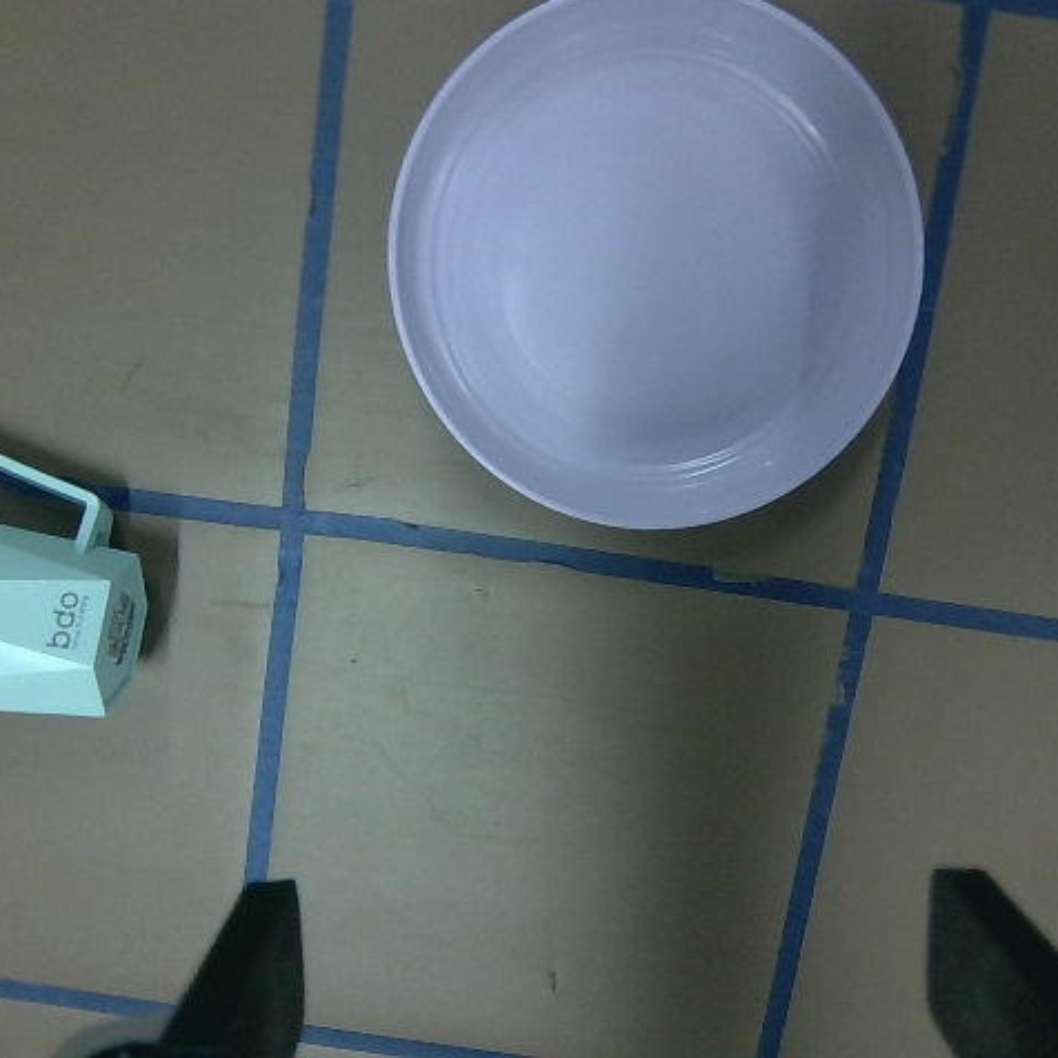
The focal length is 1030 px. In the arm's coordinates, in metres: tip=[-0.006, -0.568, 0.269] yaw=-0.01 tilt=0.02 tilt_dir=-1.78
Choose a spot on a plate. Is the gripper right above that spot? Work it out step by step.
Plate: pixel (659, 214)
Where the gripper would land: (565, 576)
Offset right in the image ≈ 0.039 m
Offset up in the image ≈ 0.145 m
Image right, in the arm's axes = (cos(yaw), sin(yaw)) = (cos(-0.01), sin(-0.01)) = (1.000, -0.010)
Image up, in the arm's axes = (-sin(yaw), cos(yaw)) = (0.010, 1.000)
Move = offset right × image right + offset up × image up = 0.039 × (1.000, -0.010) + 0.145 × (0.010, 1.000) = (0.040, 0.145) m
Goal = tip + move = (-0.006, -0.568) + (0.040, 0.145) = (0.034, -0.423) m
Distance to move = √(0.040² + 0.145²) = 0.150 m
Lined up (within 0.02 m)? 0.150 ≥ 0.02, so no
